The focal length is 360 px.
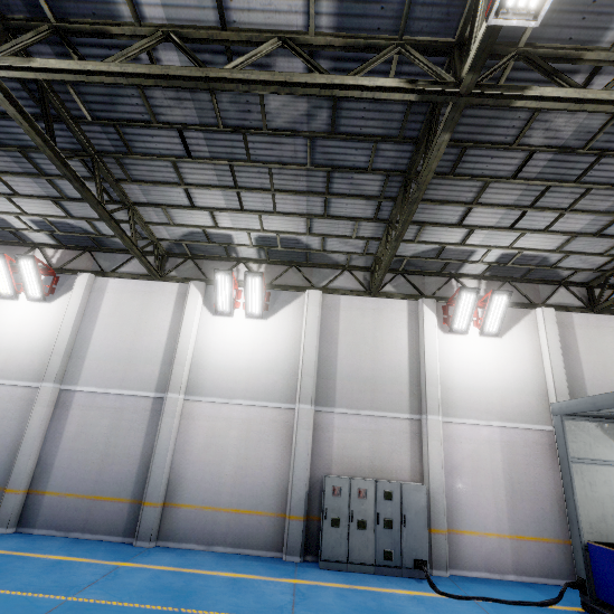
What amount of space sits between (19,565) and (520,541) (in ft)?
40.6

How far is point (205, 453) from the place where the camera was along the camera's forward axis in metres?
10.6

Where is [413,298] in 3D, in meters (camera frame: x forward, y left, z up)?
(12.52, -3.69, 0.28)

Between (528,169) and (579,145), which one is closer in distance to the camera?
(579,145)

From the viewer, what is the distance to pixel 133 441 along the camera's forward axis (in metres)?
10.7

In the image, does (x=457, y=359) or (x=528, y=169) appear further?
(x=457, y=359)

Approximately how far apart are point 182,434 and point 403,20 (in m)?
11.1

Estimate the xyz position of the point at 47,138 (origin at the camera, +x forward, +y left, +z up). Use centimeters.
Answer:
(714, 514, 333)

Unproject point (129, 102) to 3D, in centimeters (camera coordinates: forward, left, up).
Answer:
(742, 364, 417)

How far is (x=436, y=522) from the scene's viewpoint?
975cm

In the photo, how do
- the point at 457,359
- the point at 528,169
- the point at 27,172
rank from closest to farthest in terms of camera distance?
the point at 528,169, the point at 27,172, the point at 457,359

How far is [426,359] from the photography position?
452 inches

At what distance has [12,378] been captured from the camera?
11348 mm

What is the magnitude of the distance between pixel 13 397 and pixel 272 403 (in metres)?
8.18

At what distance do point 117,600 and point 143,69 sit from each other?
29.7ft

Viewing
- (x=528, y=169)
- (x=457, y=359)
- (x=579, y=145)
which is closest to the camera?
(x=579, y=145)

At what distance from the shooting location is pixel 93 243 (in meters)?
12.9

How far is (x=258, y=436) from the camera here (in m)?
10.8

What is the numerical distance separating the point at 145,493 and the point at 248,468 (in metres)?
2.94

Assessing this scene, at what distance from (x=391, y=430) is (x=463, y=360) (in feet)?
10.9

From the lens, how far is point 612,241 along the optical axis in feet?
34.4

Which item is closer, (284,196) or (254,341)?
(284,196)

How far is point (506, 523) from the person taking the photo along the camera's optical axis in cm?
995
